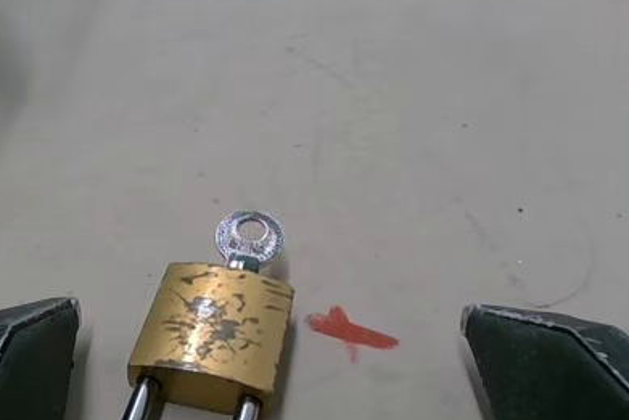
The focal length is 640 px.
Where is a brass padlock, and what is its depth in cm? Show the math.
Location: (209, 343)
Edge pixels: (138, 340), (277, 368)
Span in pixels = √((277 − 138)² + (368 − 340)²) = 142 px
True span ≈ 2.2 cm
Depth = focal length × true span / span in pixels = 640 × 2.2 / 142 = 9.9 cm
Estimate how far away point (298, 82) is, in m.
0.17
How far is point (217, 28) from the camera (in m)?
0.18
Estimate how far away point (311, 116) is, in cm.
15.7
